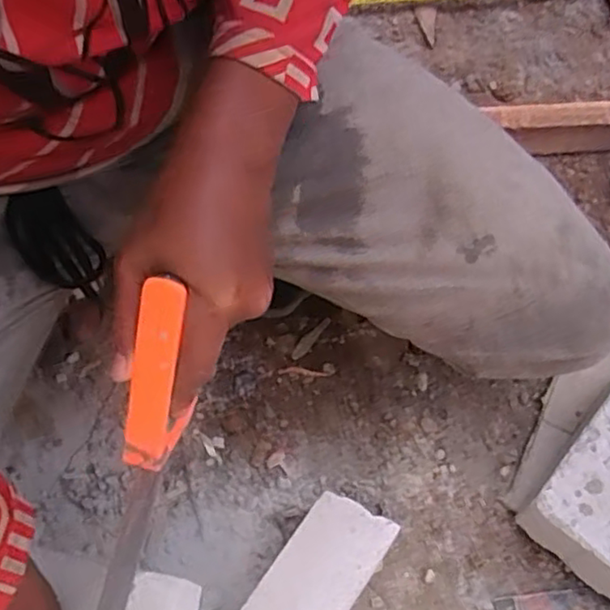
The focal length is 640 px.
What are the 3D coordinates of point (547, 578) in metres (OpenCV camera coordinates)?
(0.224, 0.252, 0.573)

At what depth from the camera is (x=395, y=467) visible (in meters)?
0.63

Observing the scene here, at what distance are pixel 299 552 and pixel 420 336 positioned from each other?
20.3cm

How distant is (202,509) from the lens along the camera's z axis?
0.62 metres

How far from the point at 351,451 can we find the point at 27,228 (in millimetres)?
365

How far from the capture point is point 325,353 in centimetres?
69.2

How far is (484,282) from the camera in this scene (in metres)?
0.48

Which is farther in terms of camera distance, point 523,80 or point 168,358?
point 523,80

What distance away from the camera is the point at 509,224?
0.47 metres

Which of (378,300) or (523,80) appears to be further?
(523,80)

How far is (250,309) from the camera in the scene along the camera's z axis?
1.123 ft

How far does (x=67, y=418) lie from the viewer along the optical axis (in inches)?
26.03

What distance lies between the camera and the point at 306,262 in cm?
50.8

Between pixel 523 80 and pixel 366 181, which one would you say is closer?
pixel 366 181

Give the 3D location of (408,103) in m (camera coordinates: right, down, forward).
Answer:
(0.077, -0.150, 0.476)

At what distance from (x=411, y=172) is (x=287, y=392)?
0.979 feet

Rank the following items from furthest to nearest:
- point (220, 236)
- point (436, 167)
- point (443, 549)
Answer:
point (443, 549), point (436, 167), point (220, 236)

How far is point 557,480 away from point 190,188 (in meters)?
0.39

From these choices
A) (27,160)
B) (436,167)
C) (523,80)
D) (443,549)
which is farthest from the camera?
(523,80)

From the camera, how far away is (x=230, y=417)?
26.10 inches

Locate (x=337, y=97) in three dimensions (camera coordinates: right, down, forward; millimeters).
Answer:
(24, -151, 471)

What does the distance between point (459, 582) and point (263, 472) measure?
8.34 inches

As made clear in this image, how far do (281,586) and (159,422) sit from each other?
9.03 inches
